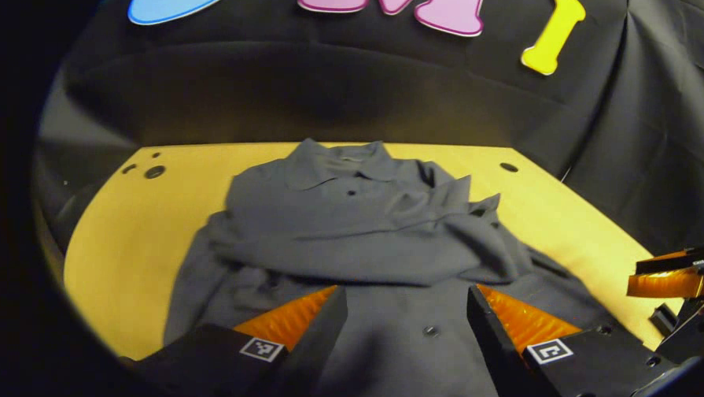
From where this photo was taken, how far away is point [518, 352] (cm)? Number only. 5.7
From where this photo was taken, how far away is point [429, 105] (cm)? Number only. 51.0
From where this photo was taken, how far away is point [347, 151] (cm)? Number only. 51.1
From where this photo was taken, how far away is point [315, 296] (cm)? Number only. 12.3
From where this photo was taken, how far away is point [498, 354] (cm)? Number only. 6.5
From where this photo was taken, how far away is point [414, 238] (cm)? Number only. 28.4
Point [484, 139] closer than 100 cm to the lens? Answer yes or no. yes
